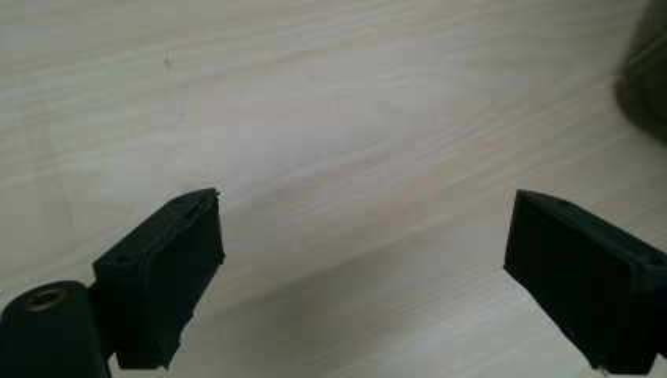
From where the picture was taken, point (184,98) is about 16.3 cm away.
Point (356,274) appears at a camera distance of 15.0 cm.
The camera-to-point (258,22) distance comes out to 18.3 cm.
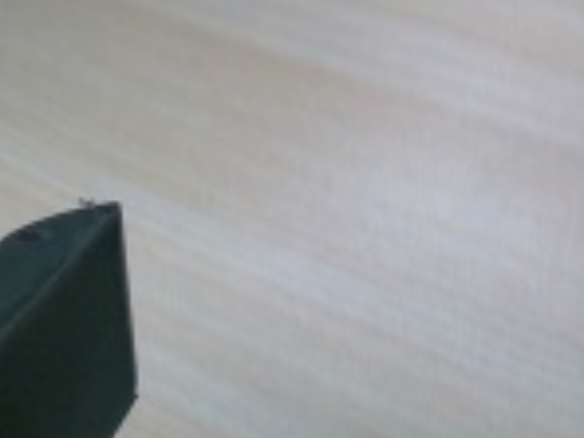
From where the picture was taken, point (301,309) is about 17.0 cm away.
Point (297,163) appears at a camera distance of 18.8 cm.
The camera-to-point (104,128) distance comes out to 20.6 cm.
